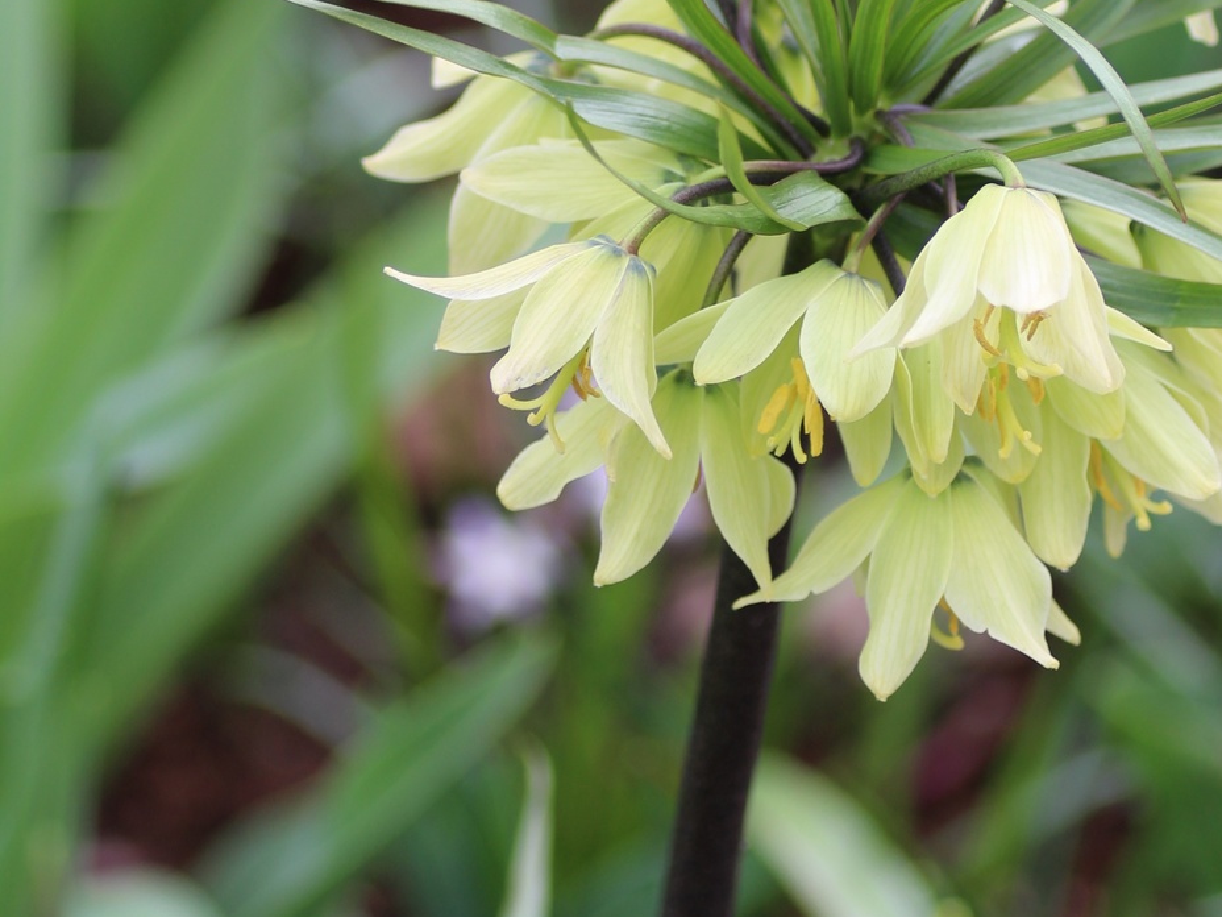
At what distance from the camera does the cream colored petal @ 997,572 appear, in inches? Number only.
18.1
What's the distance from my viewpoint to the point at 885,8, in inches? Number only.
18.3
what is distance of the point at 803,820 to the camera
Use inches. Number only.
32.4
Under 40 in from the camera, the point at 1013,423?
yes
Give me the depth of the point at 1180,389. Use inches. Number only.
18.5
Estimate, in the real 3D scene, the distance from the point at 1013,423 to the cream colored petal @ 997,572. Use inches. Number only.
0.8
